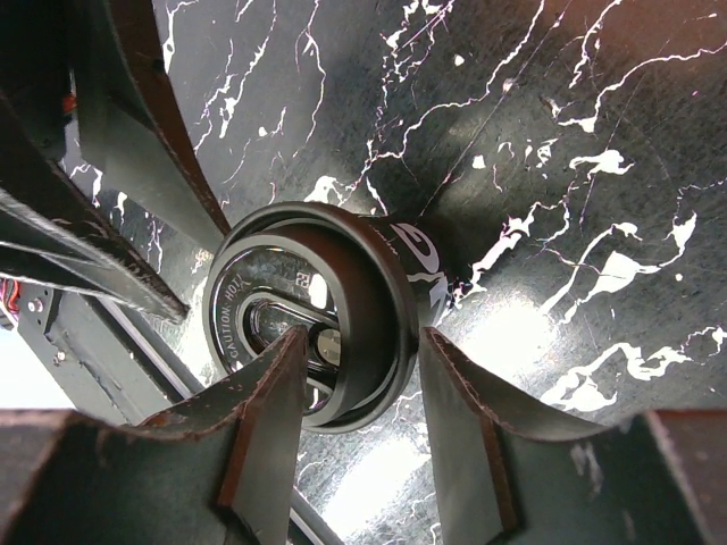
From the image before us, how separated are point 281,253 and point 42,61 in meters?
0.10

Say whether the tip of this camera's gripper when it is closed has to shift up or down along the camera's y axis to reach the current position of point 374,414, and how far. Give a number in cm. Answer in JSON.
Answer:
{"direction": "down", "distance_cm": 2.7}

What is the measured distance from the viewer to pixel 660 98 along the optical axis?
0.578 feet

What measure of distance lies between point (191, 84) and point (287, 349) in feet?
0.82

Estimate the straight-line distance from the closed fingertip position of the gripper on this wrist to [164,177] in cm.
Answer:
10.0

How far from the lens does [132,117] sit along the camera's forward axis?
0.15 m

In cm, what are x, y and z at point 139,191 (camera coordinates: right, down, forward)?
(-9.6, -3.6, 18.6)

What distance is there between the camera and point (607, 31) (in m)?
0.18

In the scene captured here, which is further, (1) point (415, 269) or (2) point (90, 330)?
(2) point (90, 330)

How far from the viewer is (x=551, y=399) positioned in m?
0.22

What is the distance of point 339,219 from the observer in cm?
14.8

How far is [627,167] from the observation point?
18.6 cm

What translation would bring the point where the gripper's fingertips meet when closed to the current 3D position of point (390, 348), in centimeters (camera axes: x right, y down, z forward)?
(0.9, 0.4, -0.4)

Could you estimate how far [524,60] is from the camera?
0.20m

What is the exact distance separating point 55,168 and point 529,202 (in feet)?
0.61

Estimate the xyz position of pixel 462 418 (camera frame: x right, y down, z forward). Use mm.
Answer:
(17, 26, 82)

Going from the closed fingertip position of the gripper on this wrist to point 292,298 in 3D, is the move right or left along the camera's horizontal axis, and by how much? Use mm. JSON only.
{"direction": "left", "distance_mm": 23}

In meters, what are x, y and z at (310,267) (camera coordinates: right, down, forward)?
(-0.018, -0.003, 0.143)

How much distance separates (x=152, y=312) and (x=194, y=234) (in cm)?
3.8

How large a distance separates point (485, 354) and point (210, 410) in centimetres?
17.9

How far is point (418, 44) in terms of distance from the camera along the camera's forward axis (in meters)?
0.22

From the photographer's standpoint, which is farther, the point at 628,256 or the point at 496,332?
the point at 496,332

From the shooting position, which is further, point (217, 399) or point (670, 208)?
point (670, 208)

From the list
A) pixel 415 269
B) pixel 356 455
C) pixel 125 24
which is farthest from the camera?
pixel 356 455

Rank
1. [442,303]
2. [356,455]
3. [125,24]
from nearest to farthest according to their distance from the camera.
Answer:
[125,24]
[442,303]
[356,455]

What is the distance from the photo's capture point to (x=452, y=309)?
0.777ft

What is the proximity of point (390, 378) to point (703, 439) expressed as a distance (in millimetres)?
118
